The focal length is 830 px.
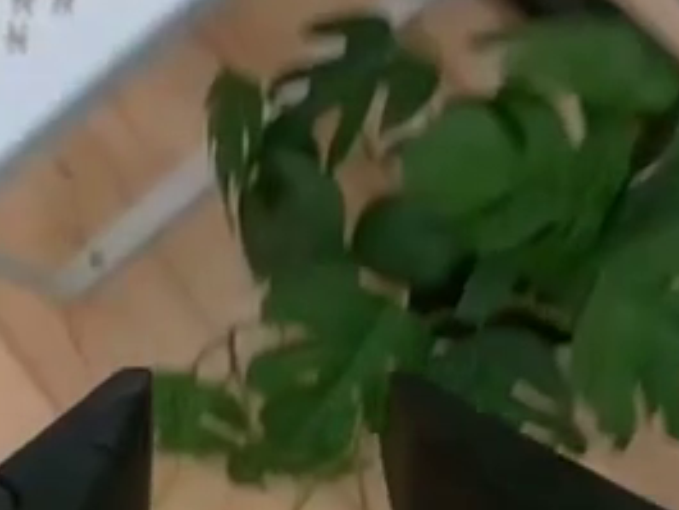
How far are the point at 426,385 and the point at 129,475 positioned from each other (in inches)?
1.41

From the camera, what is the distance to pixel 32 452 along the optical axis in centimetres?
7.6

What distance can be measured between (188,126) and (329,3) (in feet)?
0.254

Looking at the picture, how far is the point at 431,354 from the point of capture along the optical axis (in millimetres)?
238

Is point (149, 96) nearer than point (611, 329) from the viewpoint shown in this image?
No

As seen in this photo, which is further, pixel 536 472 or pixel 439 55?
pixel 439 55

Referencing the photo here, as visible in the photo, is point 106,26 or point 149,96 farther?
point 149,96

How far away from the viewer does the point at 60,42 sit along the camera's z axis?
8.08 inches

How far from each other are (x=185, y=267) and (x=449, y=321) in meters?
0.130

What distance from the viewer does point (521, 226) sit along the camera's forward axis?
0.228 meters

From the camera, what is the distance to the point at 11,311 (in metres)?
0.329

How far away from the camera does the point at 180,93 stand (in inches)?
13.61

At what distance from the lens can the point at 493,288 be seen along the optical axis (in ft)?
0.779

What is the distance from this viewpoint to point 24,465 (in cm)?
7.3

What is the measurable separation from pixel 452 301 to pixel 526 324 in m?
0.024

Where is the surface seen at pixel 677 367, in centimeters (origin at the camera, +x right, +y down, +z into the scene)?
(7.8, 2.7, 21.3)

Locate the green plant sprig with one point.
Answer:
(498, 247)

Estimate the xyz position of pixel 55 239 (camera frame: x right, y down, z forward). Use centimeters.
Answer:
(-11.8, -0.7, 33.4)
